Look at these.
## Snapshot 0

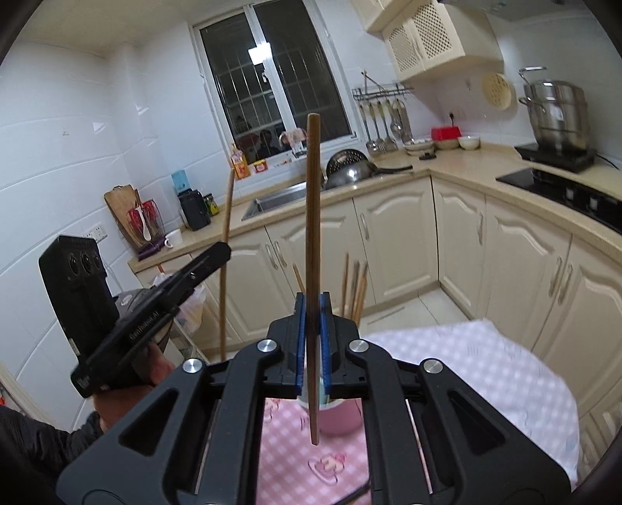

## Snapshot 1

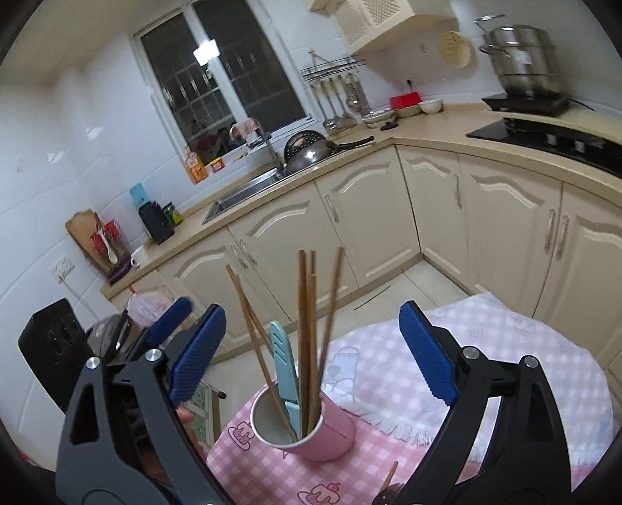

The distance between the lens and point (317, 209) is 106.7 centimeters.
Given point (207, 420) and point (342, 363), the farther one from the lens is point (207, 420).
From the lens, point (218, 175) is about 145.0 centimeters away.
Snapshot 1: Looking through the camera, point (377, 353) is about 30.9 centimeters away.
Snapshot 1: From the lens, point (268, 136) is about 128.0 centimeters away.
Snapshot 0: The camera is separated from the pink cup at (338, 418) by 23.6 centimeters.
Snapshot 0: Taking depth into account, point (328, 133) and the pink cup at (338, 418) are 167.0 centimeters apart.
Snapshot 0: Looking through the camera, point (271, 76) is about 138.4 centimeters away.
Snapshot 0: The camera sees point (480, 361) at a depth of 27.8 centimeters.
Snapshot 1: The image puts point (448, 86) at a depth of 103.9 centimeters.
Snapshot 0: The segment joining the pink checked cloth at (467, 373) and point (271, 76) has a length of 182.7 centimeters.
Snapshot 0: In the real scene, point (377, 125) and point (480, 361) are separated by 158.0 centimeters, point to point.
